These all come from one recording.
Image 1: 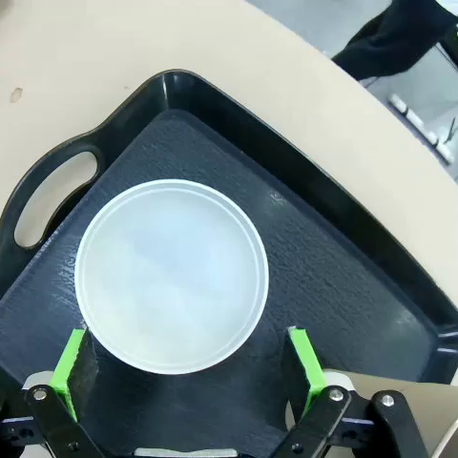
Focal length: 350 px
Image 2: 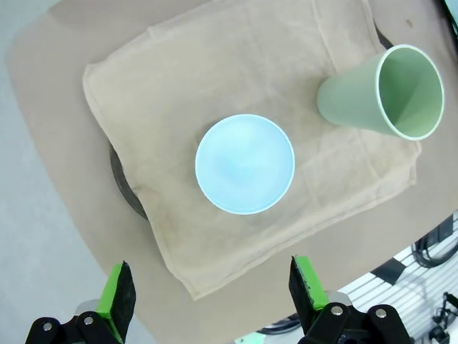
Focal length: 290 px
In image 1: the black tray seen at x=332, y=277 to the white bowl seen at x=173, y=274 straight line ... 0.134 meters
